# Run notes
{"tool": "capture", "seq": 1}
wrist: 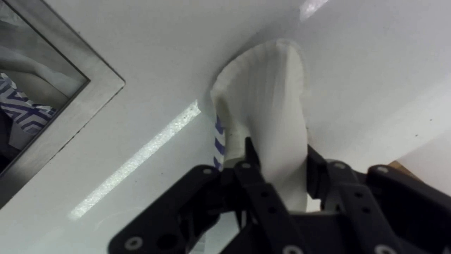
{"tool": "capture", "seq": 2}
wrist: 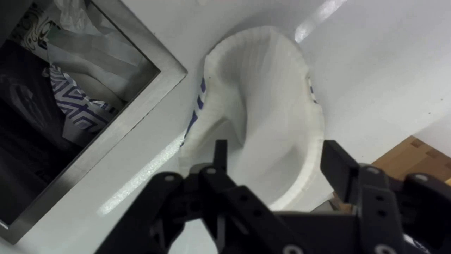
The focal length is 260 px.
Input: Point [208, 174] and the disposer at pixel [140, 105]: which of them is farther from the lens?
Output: the disposer at pixel [140, 105]
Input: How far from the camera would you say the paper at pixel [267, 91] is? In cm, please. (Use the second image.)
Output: about 21.9 centimetres
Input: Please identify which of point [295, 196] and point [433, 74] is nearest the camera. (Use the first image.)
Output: point [295, 196]
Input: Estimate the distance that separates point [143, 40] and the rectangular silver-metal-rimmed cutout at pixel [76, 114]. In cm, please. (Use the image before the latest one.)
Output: about 7.4 centimetres
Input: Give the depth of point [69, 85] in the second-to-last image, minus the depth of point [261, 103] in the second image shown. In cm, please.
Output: 13.3 centimetres
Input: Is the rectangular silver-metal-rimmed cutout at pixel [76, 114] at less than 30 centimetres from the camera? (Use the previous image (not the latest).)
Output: yes
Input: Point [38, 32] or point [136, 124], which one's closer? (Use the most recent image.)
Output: point [136, 124]
